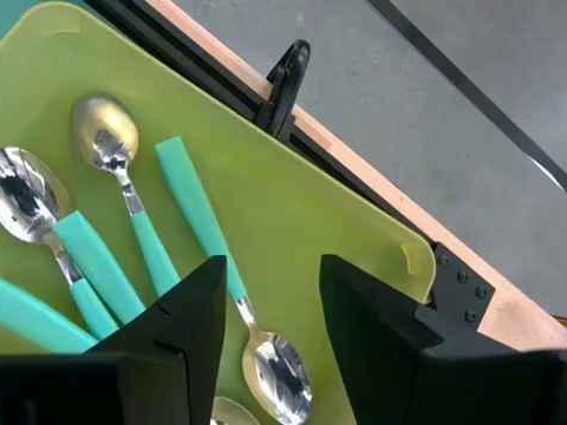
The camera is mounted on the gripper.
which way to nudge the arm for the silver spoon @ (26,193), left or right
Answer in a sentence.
The side of the gripper that the silver spoon @ (26,193) is on is the left.
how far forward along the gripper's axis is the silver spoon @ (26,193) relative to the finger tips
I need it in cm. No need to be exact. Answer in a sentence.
Ignoring sideways offset, the silver spoon @ (26,193) is ahead of the fingertips along the gripper's pointing direction by 10cm.
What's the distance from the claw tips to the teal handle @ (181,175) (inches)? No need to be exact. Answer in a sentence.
From the end effector fingertips to the teal handle @ (181,175) it is 6in.
